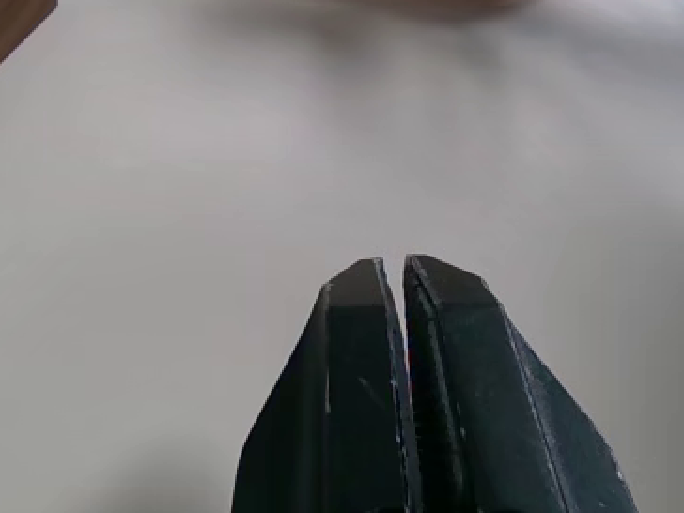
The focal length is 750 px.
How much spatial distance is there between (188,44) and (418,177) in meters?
0.09

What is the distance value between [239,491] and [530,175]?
163 mm

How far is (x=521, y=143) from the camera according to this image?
22.2 centimetres

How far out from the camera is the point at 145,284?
6.19 inches

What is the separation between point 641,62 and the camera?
27.7cm

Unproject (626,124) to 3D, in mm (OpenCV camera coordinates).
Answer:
(93, -43, 241)

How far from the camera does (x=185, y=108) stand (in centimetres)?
20.9

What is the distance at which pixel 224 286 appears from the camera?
160 millimetres

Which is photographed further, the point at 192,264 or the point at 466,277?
the point at 192,264

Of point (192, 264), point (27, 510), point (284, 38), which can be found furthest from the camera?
point (284, 38)

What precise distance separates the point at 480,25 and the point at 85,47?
0.14 metres

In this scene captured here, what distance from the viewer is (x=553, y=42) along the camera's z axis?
0.28 metres

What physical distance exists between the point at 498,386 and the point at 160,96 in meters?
0.17

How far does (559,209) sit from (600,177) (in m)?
0.03

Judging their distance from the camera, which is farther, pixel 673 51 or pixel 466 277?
pixel 673 51

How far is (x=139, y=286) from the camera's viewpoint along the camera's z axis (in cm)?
15.7

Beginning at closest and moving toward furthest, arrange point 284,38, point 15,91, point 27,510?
1. point 27,510
2. point 15,91
3. point 284,38

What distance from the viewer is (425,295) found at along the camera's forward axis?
85 millimetres

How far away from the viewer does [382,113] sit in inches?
8.73

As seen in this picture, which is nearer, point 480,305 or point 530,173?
point 480,305

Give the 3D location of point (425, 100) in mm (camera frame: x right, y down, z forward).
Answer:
(26, -49, 232)

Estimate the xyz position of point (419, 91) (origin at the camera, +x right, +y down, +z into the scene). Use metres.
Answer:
(0.025, -0.053, 0.236)
